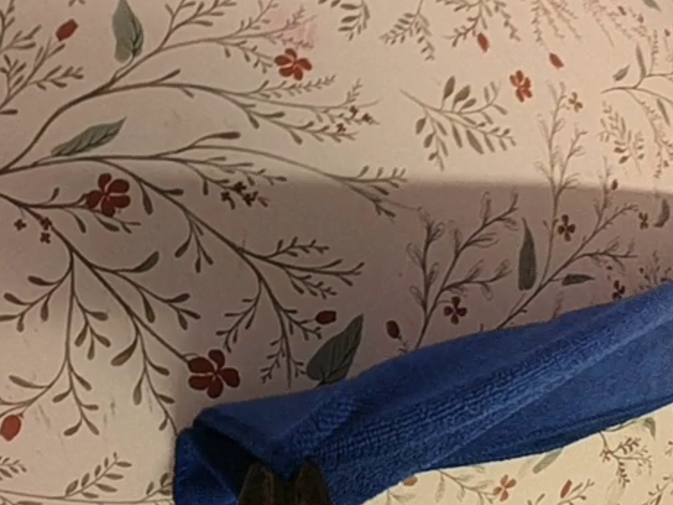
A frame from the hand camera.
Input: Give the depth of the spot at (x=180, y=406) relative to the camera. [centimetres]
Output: 17.2
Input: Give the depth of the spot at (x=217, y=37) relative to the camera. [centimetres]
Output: 18.1
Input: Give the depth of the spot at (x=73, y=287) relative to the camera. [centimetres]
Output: 15.8
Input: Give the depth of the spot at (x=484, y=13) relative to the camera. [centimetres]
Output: 23.7
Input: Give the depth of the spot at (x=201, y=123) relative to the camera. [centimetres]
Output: 17.8
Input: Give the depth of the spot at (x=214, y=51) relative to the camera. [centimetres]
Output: 18.1
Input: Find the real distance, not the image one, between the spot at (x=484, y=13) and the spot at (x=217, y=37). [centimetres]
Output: 14.5
